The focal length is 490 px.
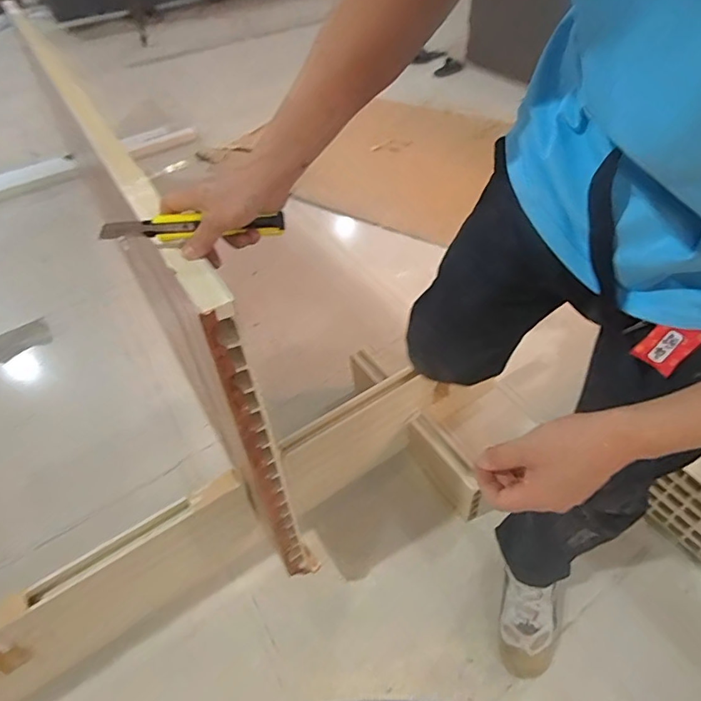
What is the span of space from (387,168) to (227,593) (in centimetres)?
174.1

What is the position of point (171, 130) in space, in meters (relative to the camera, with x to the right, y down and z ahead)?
(-0.940, -1.178, 2.566)

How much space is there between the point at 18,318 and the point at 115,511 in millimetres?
1120

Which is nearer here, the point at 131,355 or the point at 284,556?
the point at 284,556

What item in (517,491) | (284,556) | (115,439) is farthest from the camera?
(115,439)

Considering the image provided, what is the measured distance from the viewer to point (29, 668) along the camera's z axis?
3.038ft

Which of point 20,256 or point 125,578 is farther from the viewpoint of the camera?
point 20,256

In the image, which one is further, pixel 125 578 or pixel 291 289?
pixel 291 289

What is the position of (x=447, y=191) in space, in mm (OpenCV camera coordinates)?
(446, -729, 2136)

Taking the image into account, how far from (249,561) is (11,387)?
100.6 cm

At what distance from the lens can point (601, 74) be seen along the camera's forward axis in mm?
319

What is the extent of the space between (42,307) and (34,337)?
1.079ft

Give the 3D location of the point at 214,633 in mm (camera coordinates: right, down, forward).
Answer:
(-271, 571, 1047)

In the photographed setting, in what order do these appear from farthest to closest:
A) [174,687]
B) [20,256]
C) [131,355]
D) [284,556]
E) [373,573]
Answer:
[20,256]
[131,355]
[373,573]
[174,687]
[284,556]

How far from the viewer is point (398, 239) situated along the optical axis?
190.2 centimetres

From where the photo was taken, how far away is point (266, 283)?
176.6 centimetres

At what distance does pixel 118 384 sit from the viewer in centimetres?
155.5

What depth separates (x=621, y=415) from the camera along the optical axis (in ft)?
1.265

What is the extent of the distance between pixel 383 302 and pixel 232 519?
913 millimetres

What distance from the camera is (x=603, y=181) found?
1.368 feet

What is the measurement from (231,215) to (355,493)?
0.864 metres

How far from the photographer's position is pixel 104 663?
40.03 inches

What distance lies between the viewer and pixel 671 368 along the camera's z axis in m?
0.497
